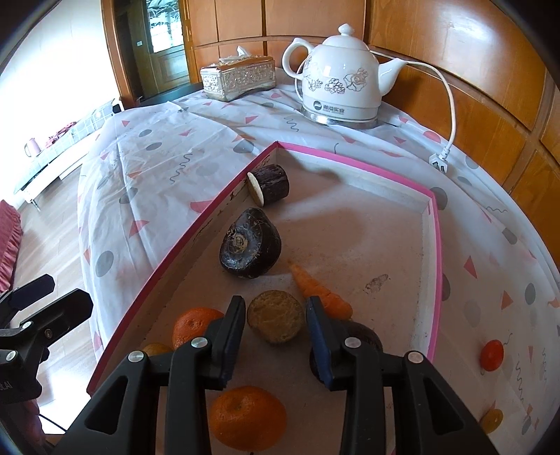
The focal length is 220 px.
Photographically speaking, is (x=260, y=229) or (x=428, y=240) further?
(x=428, y=240)

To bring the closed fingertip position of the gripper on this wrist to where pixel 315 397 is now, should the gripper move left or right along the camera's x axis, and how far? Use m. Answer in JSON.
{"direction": "right", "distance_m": 0.025}

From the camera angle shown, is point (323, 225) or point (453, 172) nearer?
point (323, 225)

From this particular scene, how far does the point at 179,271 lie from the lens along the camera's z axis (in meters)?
0.153

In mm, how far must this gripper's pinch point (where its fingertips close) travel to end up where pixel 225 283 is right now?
49

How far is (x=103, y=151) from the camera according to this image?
33.7 cm

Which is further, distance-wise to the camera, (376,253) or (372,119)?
(372,119)

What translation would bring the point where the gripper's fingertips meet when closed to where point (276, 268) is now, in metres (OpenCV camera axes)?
(0.000, -0.018, 0.035)

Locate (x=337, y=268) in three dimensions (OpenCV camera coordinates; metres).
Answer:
(0.049, 0.019, 0.163)

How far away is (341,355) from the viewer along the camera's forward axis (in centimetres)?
7.0

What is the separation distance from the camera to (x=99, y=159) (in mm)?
318

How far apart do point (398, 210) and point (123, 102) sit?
267.3 centimetres

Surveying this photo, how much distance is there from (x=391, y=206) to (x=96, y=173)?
0.481 m

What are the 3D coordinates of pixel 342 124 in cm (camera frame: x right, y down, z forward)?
(11.7, -20.7, 31.7)

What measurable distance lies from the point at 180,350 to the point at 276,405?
0.059m

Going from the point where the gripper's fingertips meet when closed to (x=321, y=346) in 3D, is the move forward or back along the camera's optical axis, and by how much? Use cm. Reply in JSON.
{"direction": "back", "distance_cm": 5.2}

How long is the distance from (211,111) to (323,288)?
17.11 inches

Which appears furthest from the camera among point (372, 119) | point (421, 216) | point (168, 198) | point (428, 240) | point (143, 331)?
point (372, 119)

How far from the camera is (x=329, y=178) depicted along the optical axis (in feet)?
0.739

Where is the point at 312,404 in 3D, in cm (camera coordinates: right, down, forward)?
(2.3, 10.1, 10.7)

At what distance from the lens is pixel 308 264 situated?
166 millimetres

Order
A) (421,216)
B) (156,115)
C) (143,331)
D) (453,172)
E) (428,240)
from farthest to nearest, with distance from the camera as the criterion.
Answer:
1. (156,115)
2. (453,172)
3. (421,216)
4. (428,240)
5. (143,331)

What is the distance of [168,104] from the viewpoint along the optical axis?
468 mm

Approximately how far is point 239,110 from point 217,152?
164 mm

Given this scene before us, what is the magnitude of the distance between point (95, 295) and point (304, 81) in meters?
0.436

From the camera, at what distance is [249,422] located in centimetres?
7.7

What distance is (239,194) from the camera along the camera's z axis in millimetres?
199
